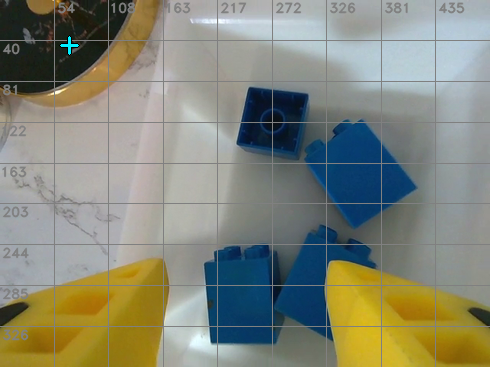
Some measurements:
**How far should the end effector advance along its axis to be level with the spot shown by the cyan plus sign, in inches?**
around 5.8in

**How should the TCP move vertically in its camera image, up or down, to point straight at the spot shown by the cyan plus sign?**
up

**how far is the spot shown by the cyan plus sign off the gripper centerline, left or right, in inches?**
left 4.8in

